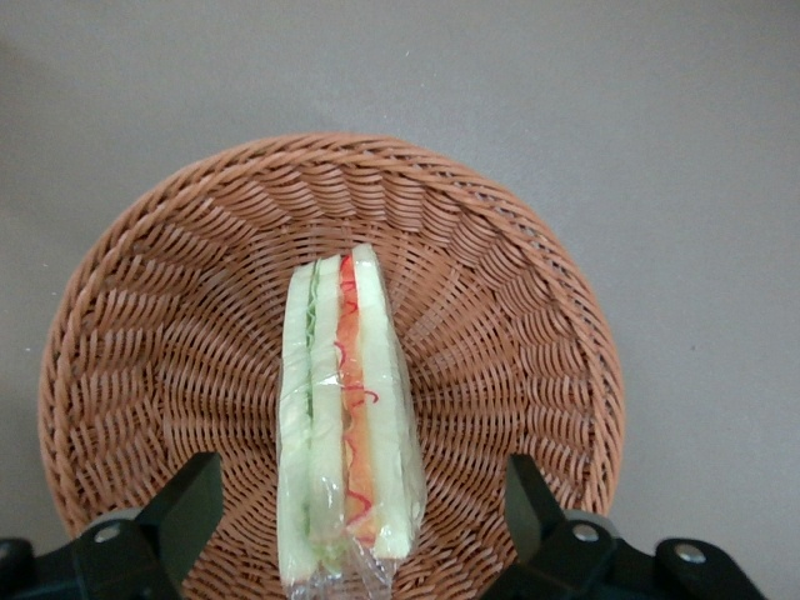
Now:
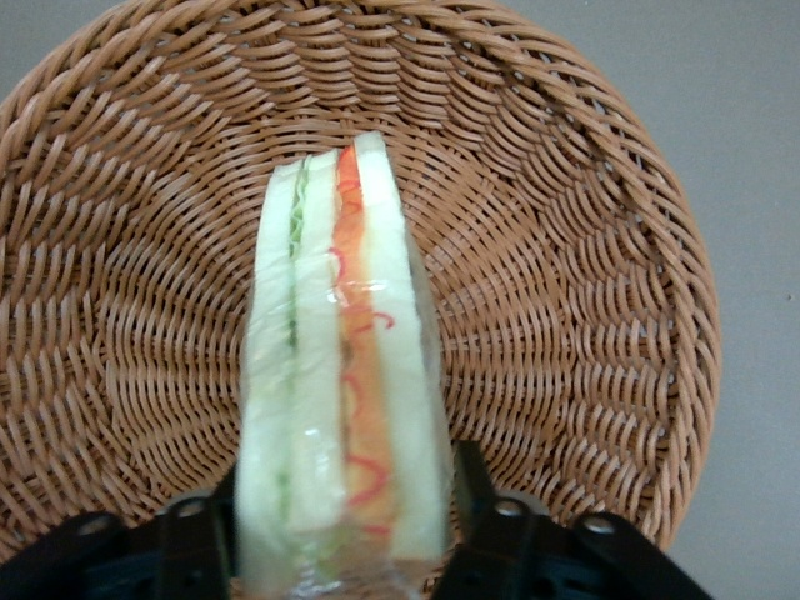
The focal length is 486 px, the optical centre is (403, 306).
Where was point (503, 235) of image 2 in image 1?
[467, 311]
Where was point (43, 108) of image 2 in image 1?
[131, 239]
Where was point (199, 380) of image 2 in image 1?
[237, 426]
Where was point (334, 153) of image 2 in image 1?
[337, 258]
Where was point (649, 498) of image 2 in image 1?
[578, 508]
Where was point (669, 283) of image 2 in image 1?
[583, 353]
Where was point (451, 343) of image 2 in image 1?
[430, 394]
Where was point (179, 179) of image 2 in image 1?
[219, 273]
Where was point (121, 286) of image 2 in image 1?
[175, 356]
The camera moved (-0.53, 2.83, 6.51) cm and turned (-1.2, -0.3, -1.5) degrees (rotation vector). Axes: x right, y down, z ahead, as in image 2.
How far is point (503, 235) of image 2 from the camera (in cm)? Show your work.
Match in image 1: (467, 311)
Lens distortion: small
Corrected for the turn = (467, 311) rotated by (1.2, 0.3, 1.5) degrees = (470, 303)
Shift in y = 303 − 235 = 68 px
Pixels from centre = 303 − 306 = -3 px
Depth = (focal length × move down − pixels from centre × move ahead) ÷ shift = (486 × 2.83 − (-3) × 6.51) ÷ 68 = (1375.38 − (-19.53)) ÷ 68 = 1394.91 ÷ 68 = 20.5 cm
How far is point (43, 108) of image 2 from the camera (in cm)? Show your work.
Match in image 1: (131, 239)
Lens distortion: small
Corrected for the turn = (131, 239) rotated by (1.2, 0.3, 1.5) degrees = (135, 222)
Shift in y = 222 − 108 = 114 px
Pixels from centre = 222 − 306 = -84 px
Depth = (focal length × move down − pixels from centre × move ahead) ÷ shift = (486 × 2.83 − (-84) × 6.51) ÷ 114 = (1375.38 − (-546.84)) ÷ 114 = 1922.22 ÷ 114 = 16.9 cm
